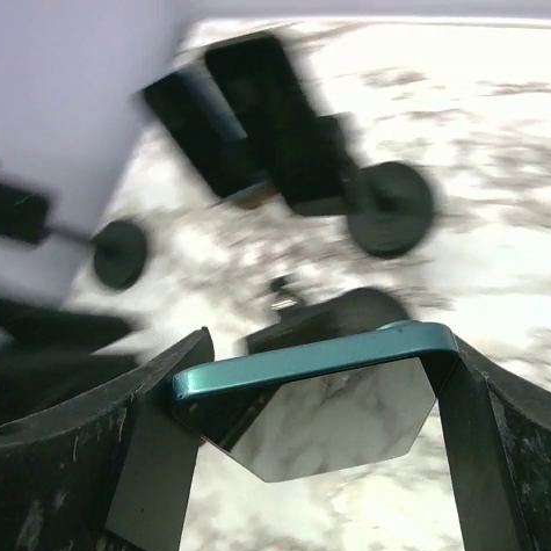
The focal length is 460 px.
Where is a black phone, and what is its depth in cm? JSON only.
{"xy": [252, 70], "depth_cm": 26.7}
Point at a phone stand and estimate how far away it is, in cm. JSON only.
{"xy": [118, 248], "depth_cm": 64.2}
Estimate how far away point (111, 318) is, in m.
0.32
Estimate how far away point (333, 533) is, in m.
0.44
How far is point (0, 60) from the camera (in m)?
0.57
